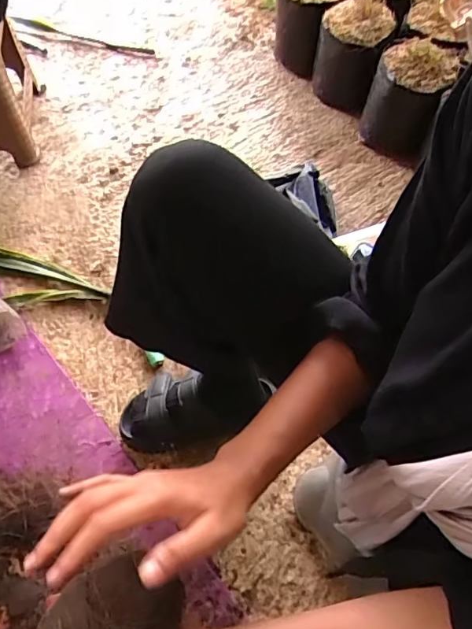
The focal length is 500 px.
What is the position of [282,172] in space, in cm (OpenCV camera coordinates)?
(9.5, -28.8, 100.9)

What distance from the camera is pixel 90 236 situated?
3.014ft

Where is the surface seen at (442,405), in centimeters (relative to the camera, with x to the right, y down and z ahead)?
(13.6, 5.9, 33.1)

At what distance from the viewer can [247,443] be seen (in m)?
0.394

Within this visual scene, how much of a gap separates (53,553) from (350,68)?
1.023 meters

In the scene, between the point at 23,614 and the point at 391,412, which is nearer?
the point at 391,412

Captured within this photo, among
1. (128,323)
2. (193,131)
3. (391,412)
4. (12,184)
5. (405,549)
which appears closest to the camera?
(391,412)

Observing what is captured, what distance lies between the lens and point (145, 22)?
1228 mm

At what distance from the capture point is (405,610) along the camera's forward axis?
1.182 ft

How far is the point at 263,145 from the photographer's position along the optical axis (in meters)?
1.049

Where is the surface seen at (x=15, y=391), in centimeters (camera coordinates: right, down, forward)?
(-34.4, 12.0, 77.1)

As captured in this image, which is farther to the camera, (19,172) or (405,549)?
(19,172)

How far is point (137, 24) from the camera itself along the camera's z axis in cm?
121.7

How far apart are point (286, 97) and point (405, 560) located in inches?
38.42

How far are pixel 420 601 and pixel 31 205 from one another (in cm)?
88.3

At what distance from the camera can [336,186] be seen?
1.001 meters

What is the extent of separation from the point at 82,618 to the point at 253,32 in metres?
1.280

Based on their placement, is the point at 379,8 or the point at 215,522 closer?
the point at 215,522

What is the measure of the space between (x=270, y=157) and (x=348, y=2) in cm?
34.8

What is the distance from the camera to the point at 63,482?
2.344 ft

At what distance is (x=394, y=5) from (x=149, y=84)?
54.3 centimetres

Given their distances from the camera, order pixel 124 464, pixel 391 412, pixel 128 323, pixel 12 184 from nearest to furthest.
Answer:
pixel 391 412
pixel 128 323
pixel 124 464
pixel 12 184

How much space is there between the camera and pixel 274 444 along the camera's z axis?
38.8 cm
